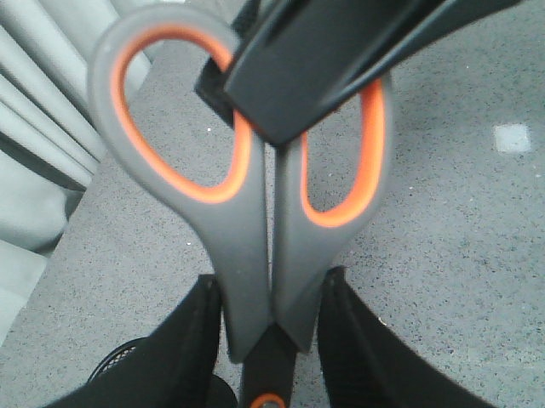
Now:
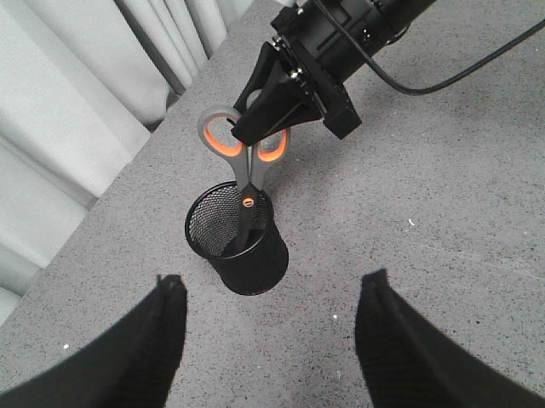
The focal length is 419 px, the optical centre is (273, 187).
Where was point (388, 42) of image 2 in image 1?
moved
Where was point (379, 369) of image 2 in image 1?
on the gripper
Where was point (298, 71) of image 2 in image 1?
moved
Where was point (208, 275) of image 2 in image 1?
out of view
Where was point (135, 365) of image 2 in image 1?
on the gripper
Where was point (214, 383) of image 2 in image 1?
out of view
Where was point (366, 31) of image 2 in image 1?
moved
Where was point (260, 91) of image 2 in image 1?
moved
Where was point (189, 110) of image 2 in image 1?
[91, 219]
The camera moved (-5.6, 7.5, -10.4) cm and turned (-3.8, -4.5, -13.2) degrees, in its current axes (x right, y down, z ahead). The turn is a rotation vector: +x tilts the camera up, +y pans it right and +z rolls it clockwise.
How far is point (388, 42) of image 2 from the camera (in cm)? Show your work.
Same point in image 1: it moved, so can't triangulate
Depth ~ 30.1 cm
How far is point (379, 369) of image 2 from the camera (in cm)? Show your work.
Same point in image 1: it moves with the camera, so can't triangulate
Depth ~ 9.5 cm
